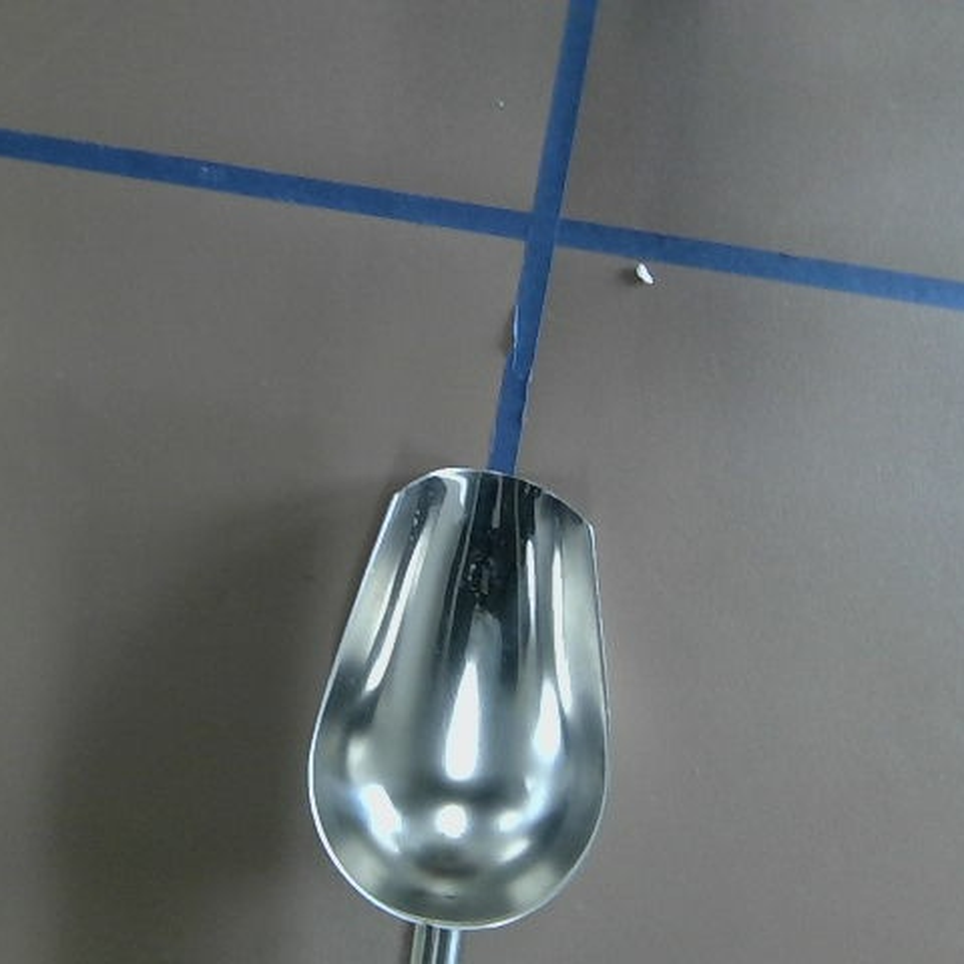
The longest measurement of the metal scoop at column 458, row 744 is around 149 mm.
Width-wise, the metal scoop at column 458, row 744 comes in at 95 mm.
